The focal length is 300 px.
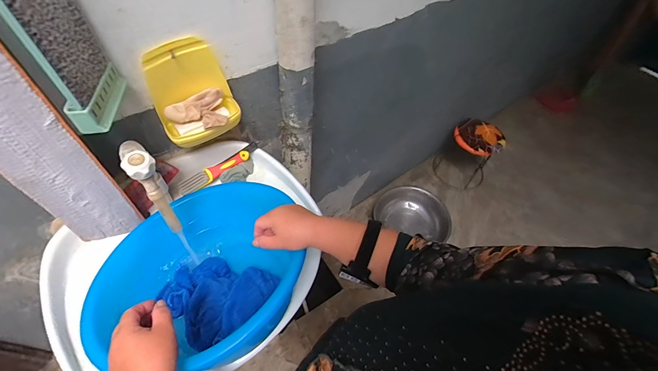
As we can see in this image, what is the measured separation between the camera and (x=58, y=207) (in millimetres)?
516

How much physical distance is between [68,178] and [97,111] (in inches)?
5.86

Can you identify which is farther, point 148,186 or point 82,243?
point 82,243

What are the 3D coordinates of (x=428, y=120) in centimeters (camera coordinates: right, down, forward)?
(51.4, -33.5, 157.3)

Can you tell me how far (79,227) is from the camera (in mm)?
564

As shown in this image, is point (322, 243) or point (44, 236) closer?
point (322, 243)

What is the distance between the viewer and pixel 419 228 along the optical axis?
146.0cm

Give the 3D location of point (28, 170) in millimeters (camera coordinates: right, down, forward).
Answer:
(-439, -22, 445)

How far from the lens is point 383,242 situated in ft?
1.450

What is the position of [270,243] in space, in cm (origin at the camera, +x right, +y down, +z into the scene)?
(-9.2, 9.0, 47.5)

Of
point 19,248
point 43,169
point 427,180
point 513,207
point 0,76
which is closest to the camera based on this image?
point 0,76

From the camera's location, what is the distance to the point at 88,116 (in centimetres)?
40.0

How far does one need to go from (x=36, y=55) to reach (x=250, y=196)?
38.4 centimetres

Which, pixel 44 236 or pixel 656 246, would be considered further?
pixel 656 246

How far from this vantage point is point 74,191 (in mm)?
503

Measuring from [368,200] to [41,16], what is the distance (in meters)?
1.351

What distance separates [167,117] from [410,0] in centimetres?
64.5

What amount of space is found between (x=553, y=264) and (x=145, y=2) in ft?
1.988

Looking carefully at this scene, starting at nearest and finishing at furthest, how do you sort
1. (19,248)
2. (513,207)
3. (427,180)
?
1. (19,248)
2. (513,207)
3. (427,180)

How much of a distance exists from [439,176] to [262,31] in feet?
4.427

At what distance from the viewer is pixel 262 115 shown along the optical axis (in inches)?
29.96

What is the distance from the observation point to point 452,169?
66.86 inches

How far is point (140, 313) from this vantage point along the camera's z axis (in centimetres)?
39.8
